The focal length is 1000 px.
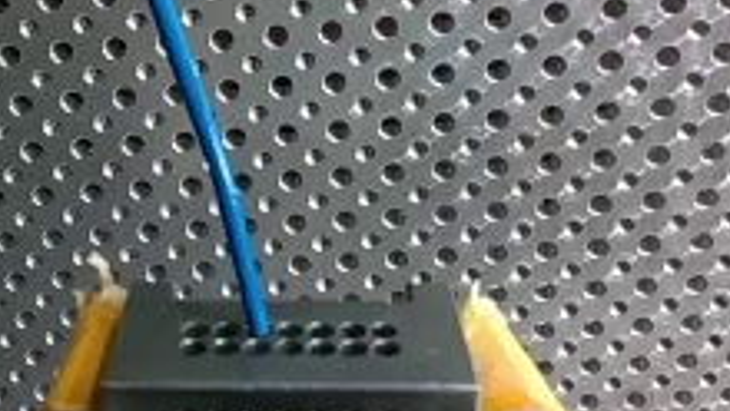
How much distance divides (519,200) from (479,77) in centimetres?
5.6

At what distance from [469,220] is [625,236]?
63 mm

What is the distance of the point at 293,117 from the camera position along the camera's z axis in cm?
37.9

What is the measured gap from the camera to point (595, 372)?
1.467 feet

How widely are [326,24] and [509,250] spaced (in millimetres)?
121

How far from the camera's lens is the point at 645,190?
1.317ft

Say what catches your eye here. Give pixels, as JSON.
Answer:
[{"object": "black perforated connector block", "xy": [283, 366]}]

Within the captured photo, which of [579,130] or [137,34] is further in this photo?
[579,130]

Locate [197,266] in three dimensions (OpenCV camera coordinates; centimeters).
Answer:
(-7.0, 2.6, 41.5)

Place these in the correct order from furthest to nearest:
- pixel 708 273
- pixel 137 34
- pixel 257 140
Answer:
pixel 708 273, pixel 257 140, pixel 137 34

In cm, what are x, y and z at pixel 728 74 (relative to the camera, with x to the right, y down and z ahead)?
(13.2, -4.8, 37.8)

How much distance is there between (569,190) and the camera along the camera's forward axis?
0.40 m

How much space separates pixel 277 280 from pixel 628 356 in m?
0.15

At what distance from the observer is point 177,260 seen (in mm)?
409

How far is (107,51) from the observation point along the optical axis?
0.36m

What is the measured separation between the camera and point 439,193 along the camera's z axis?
398mm

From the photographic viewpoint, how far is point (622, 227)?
41.3cm

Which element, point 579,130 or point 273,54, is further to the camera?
point 579,130
